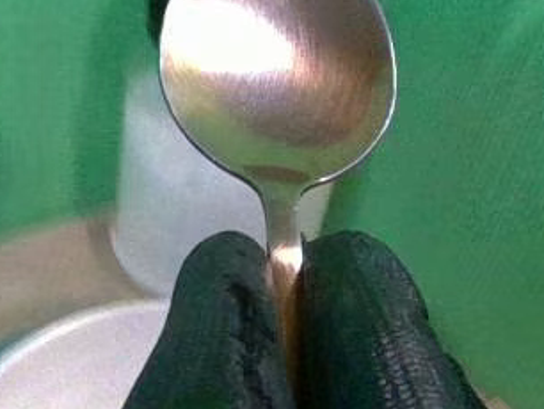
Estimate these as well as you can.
1. does the spot at (427, 381) sit further than 1.3 inches away from the lens
yes
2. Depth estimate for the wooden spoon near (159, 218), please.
I don't see the wooden spoon anywhere in the frame.
3. What is the true 3D distance from the shiny metal spoon near (276, 52) to the spot at (429, 392)?
Roughly 3 inches in a straight line.
4. I need to know if the spot at (264, 285) is closer than 4.4 inches to the camera.
yes
